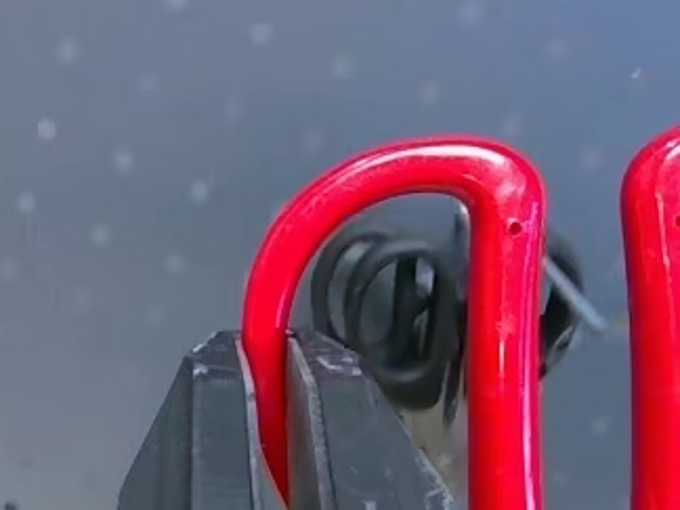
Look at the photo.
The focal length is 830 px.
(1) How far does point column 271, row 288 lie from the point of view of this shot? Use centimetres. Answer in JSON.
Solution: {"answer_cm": 12.7}
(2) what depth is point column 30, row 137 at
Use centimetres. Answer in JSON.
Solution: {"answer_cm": 23.4}
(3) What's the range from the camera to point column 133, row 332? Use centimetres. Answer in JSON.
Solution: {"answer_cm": 25.8}
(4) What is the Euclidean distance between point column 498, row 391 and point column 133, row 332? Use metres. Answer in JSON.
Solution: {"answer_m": 0.164}
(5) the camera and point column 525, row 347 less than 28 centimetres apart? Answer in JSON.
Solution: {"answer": true}
